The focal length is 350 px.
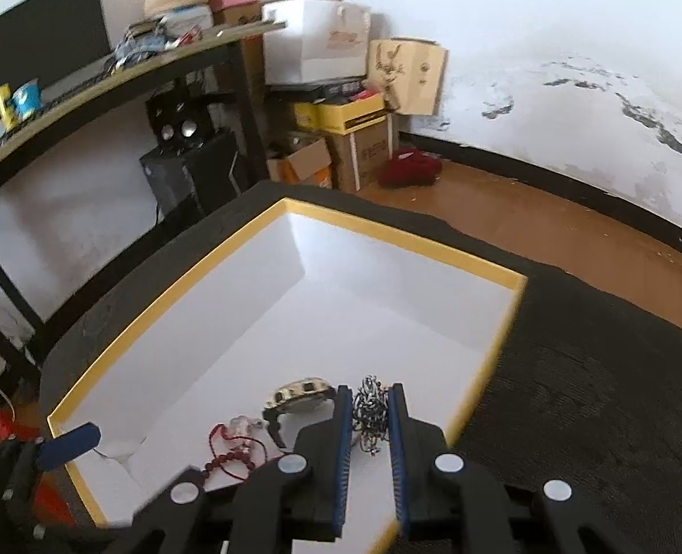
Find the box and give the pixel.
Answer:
(489, 354)

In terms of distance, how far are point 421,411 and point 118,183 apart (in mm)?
1311

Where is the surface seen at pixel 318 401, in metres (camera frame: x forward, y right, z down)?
(0.276, -0.020, 0.102)

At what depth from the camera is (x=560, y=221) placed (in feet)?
3.804

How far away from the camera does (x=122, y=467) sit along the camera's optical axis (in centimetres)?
25.3

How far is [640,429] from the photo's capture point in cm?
21.4

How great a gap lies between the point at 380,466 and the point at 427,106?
147.7cm

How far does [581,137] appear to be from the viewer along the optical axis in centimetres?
107.4

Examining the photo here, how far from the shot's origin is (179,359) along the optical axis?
0.300 m

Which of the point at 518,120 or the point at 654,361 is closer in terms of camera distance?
the point at 654,361

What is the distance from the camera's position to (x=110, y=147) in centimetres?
100.6

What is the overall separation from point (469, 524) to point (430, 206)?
52.55 inches

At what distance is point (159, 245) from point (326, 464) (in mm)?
1479

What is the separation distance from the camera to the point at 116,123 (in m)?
0.980

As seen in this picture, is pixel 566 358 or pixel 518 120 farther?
pixel 518 120

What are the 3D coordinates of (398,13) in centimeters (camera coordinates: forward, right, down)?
(123.3, 22.0, -119.8)

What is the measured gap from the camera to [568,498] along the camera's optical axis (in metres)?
0.050

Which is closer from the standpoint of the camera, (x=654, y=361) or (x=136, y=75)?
(x=654, y=361)

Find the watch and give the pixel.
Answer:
[301,394]
